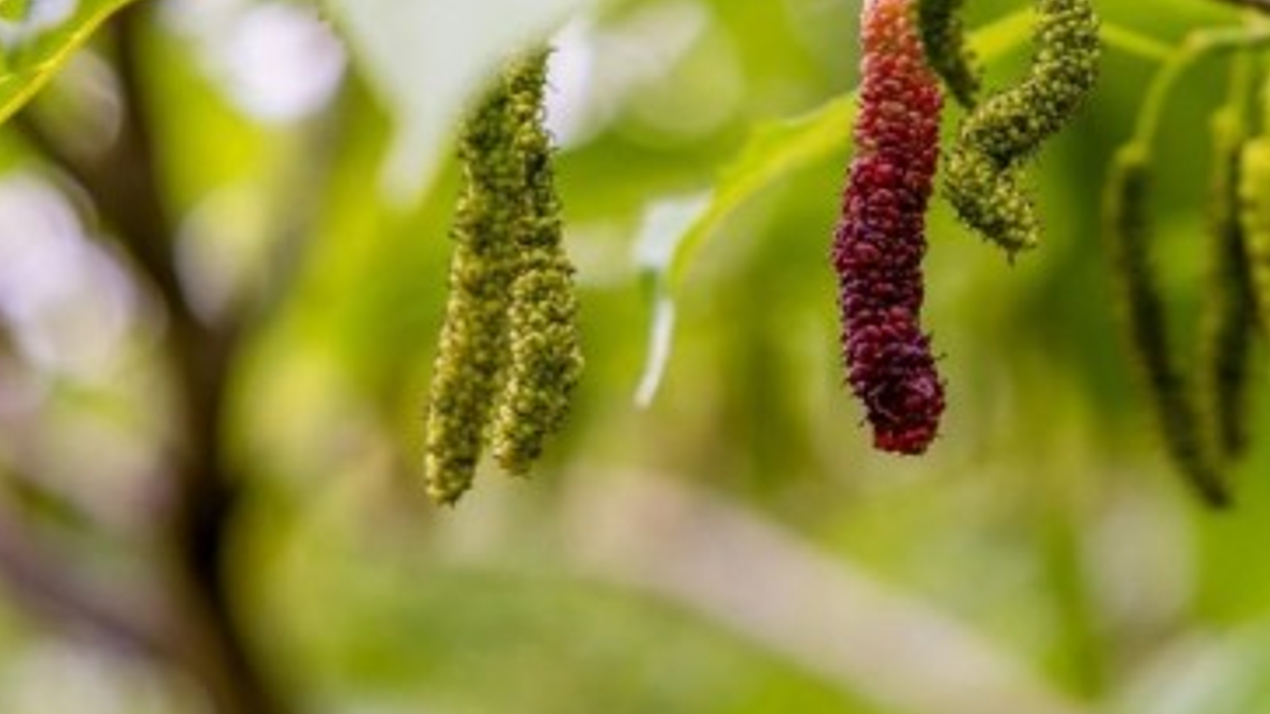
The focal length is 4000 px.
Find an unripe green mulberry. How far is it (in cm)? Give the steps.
Pixel: (505, 295)
Opposite edges: (456, 498), (526, 61)
Apparent size = √((526 − 456)² + (498 − 61)²) = 443 px
Real size ≈ 7.1 cm
Distance = focal length × real size ÷ apparent size = 4000 × 7.1 ÷ 443 = 64.1 cm
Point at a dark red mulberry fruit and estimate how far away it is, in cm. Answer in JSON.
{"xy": [890, 225], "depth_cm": 64.3}
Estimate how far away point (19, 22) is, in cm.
65.9
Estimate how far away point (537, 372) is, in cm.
63.9
